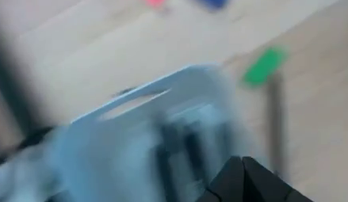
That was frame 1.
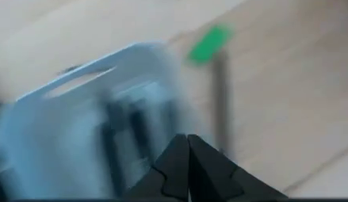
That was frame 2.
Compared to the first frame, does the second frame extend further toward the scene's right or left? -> right
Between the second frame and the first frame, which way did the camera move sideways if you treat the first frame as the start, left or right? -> right
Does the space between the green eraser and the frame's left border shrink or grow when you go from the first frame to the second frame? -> shrink
